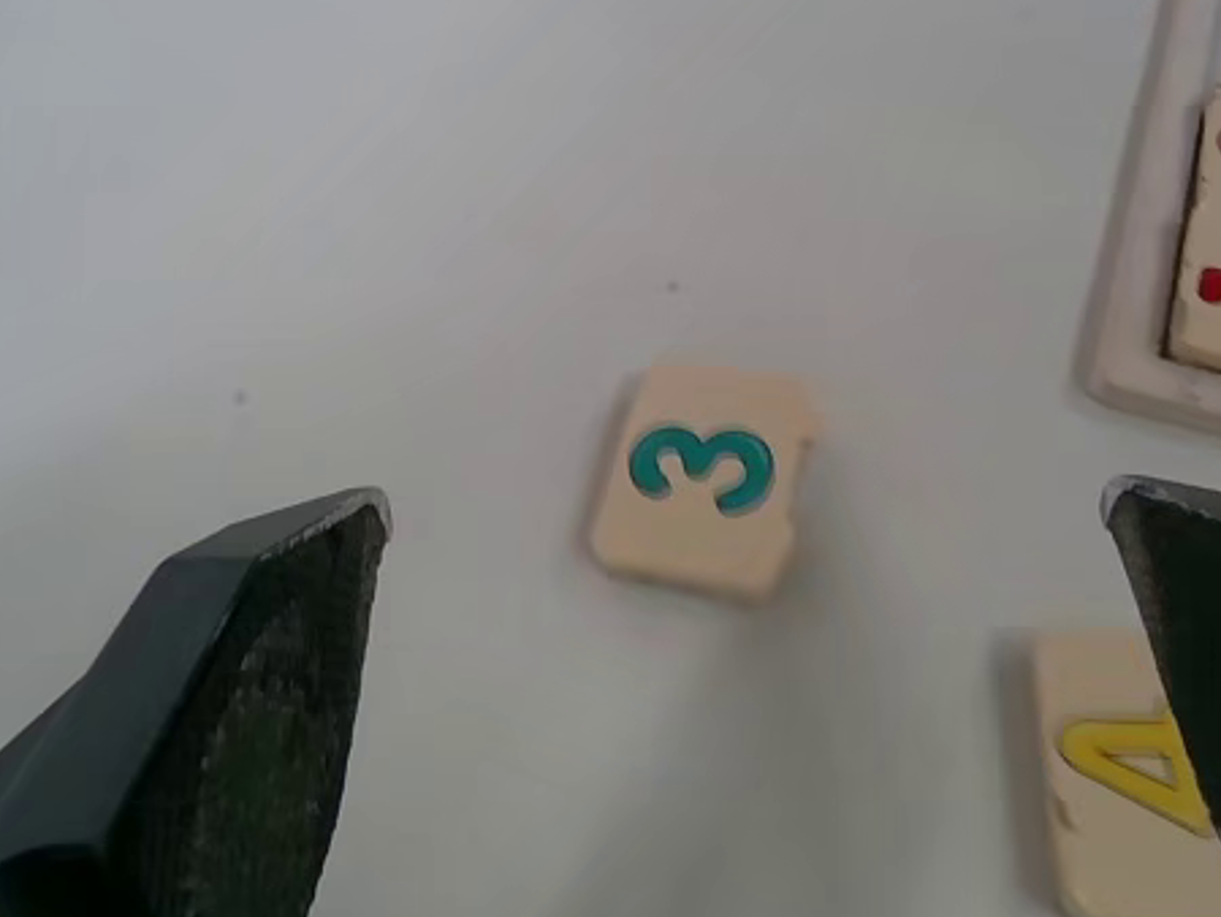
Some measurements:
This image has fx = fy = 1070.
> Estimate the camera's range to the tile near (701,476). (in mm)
about 155 mm
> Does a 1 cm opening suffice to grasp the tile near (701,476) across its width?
no
